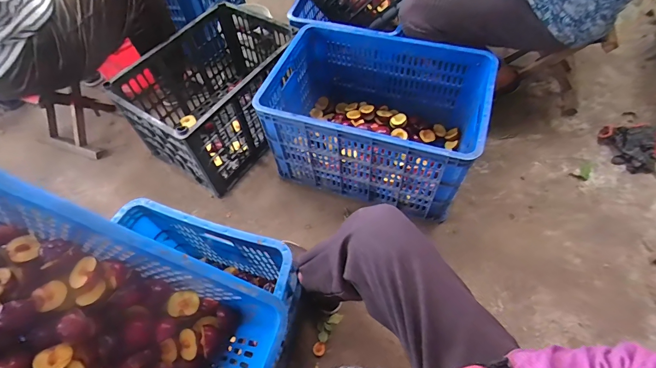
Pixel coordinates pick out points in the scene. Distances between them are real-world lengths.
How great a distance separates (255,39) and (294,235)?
68.1 cm

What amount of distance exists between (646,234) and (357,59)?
90.1 cm

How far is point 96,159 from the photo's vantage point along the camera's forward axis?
1131 millimetres

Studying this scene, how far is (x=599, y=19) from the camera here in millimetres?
880

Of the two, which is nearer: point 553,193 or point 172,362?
point 172,362

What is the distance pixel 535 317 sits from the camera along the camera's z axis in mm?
790

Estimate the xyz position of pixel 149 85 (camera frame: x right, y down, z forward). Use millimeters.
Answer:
(-557, -307, 1042)

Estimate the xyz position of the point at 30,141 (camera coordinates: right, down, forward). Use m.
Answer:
(-1.058, -0.150, 1.189)

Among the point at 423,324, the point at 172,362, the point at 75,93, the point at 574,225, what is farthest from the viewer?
the point at 75,93

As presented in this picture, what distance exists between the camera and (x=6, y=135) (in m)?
1.225

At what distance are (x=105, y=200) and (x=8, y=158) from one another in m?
0.496

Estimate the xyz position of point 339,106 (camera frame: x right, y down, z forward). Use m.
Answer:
(0.041, -0.270, 1.164)

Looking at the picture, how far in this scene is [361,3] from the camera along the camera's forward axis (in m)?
1.086

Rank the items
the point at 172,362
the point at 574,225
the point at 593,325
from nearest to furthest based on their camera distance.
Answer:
1. the point at 172,362
2. the point at 593,325
3. the point at 574,225

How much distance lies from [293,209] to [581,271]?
2.583 feet

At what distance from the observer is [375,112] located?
1.083 meters

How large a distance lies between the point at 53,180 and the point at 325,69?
0.997 meters

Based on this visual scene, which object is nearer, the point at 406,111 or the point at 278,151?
the point at 278,151

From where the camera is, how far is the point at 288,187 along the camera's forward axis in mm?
1087

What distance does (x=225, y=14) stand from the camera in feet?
3.681

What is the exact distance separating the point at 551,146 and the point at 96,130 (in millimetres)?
1520

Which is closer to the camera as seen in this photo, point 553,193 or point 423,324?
point 423,324

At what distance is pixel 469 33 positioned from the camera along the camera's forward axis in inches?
45.68
